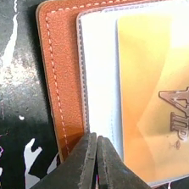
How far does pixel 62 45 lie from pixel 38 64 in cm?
1.2

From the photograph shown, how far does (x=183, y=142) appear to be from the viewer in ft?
0.529

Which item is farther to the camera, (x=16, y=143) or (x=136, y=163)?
(x=136, y=163)

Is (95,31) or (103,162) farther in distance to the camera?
(95,31)

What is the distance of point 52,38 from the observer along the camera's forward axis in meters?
0.128

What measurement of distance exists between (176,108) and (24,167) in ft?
0.238

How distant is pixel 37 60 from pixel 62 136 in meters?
0.034

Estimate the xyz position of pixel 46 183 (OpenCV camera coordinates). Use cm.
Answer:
(-1.3, 2.4, 9.0)

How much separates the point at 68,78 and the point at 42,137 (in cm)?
2.8

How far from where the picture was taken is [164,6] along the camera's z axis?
13.8cm

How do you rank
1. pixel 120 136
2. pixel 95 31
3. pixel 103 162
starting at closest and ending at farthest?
pixel 103 162
pixel 95 31
pixel 120 136

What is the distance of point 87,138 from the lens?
5.33 inches

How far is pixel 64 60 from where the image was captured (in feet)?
0.435

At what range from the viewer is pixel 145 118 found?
0.152m

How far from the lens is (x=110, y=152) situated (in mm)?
120

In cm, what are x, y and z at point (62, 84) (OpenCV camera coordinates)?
(-1.3, -0.4, 13.5)

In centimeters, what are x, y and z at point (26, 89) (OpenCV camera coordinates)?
(-2.7, -0.2, 13.1)

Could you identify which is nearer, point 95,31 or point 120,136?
point 95,31

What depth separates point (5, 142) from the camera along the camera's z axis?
5.14 inches

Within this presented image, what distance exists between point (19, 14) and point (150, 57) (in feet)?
0.184

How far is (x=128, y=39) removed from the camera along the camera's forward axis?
13.7 cm

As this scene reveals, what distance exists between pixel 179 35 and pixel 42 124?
0.069 metres

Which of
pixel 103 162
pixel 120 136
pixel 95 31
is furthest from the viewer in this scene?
pixel 120 136
